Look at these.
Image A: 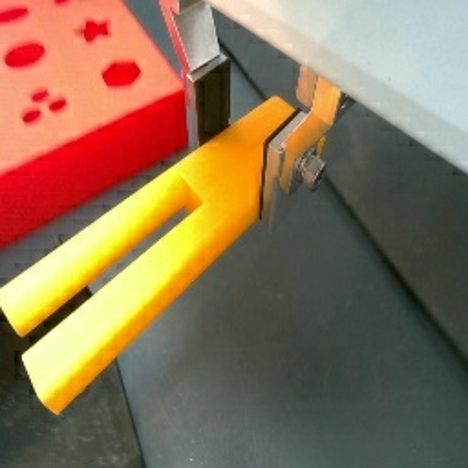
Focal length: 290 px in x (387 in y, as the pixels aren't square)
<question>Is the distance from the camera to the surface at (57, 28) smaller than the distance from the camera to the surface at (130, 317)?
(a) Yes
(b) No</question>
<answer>b</answer>
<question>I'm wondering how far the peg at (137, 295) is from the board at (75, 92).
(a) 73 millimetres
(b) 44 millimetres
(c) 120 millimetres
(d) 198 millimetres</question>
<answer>d</answer>
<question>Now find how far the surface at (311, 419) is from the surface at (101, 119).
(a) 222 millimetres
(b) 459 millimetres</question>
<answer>a</answer>
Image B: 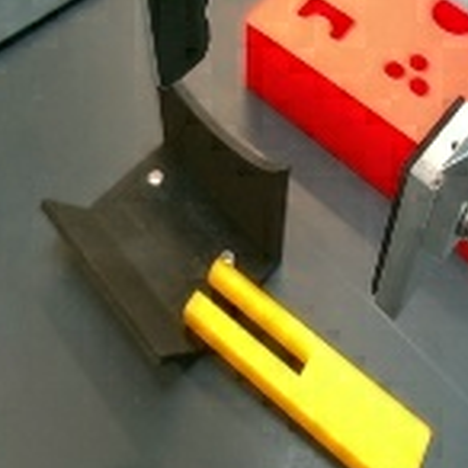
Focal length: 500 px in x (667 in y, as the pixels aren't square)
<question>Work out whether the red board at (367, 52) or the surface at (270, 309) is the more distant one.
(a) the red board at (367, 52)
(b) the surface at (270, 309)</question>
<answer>a</answer>
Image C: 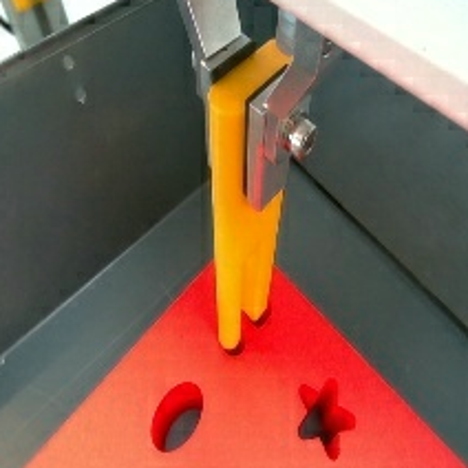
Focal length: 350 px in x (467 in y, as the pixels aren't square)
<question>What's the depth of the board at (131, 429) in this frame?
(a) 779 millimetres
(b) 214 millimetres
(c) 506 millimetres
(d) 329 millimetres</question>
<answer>b</answer>
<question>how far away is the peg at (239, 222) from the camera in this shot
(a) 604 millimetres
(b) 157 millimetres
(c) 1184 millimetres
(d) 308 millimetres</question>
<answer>b</answer>
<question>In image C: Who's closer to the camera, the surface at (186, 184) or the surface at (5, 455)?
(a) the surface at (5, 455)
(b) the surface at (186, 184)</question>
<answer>a</answer>
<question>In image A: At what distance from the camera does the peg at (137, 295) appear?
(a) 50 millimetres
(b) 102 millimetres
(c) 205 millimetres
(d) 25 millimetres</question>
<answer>b</answer>
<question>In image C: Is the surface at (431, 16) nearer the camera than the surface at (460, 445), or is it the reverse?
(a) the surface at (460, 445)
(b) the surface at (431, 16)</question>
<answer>b</answer>
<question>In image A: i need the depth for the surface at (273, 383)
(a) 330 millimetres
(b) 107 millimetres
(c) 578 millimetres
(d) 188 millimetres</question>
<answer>d</answer>
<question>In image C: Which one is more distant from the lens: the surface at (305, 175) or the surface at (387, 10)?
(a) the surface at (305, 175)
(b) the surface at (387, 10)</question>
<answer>a</answer>
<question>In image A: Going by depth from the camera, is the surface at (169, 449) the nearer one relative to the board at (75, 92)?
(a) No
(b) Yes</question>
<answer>b</answer>
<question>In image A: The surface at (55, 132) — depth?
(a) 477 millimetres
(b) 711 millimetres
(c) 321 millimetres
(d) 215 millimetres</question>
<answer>d</answer>
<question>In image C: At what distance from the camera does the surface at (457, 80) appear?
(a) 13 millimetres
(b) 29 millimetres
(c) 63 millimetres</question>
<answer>c</answer>
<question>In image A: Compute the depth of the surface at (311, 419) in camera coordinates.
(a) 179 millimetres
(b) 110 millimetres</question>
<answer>a</answer>
